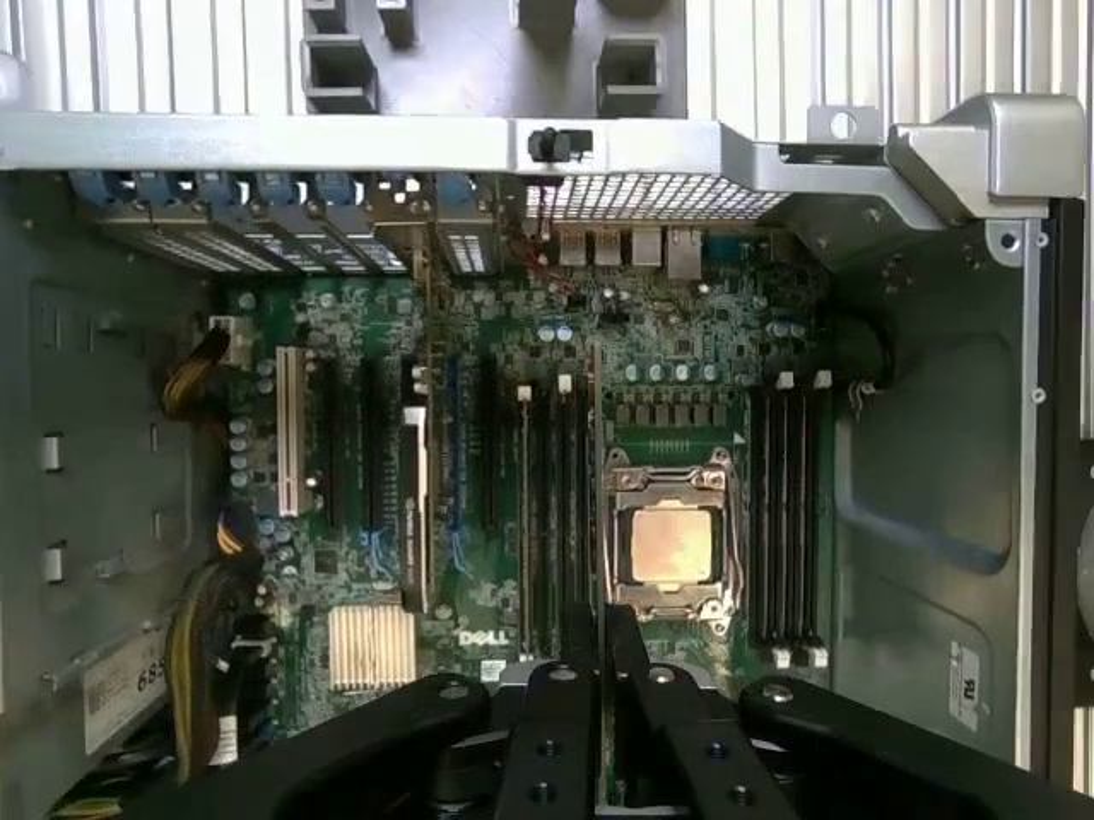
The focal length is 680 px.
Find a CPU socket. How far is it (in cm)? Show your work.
Pixel: (674, 564)
Edge pixels: (671, 469), (675, 619)
Apparent size = √((675 - 671)² + (619 - 469)²) = 150 px
True size ≈ 8.1 cm
Distance from the camera = focal length × true size / apparent size = 680 × 8.1 / 150 = 36.7 cm
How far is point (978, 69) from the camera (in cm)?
38.6
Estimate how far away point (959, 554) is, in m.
0.260
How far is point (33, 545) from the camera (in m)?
0.219
